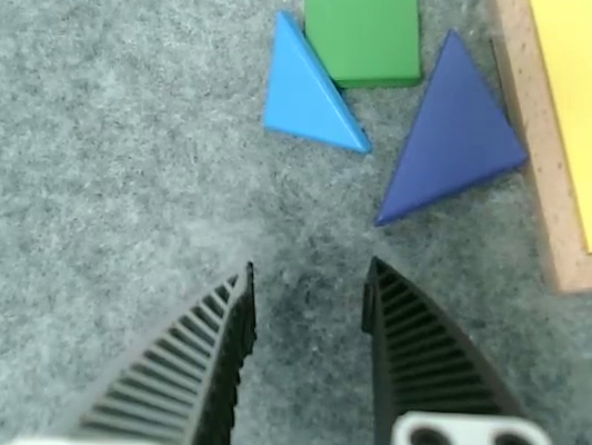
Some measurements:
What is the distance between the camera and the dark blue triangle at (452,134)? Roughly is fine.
It's roughly 0.15 metres from the lens.

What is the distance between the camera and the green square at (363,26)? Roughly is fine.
It's roughly 0.16 metres from the lens.

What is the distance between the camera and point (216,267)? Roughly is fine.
It's roughly 0.15 metres from the lens.

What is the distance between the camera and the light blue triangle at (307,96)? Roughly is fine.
It's roughly 0.15 metres from the lens.

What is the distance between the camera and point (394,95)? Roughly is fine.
It's roughly 0.16 metres from the lens.

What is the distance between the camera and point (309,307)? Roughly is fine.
It's roughly 0.15 metres from the lens.

